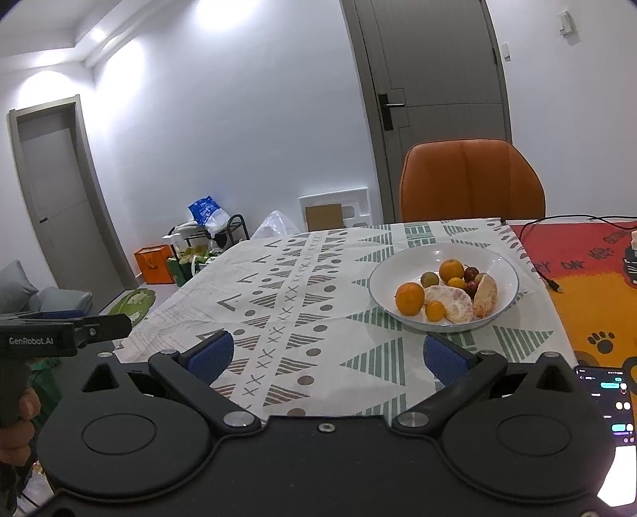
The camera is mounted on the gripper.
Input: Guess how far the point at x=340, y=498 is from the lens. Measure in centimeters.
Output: Approx. 3.6 centimeters.
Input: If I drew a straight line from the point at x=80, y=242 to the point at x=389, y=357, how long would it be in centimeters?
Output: Approx. 291.7 centimeters.
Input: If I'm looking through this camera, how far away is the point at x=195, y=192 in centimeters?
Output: Approx. 214.8 centimeters.
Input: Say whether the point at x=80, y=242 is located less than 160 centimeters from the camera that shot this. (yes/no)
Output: No.
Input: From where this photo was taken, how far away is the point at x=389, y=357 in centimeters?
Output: Approx. 32.5 centimeters.
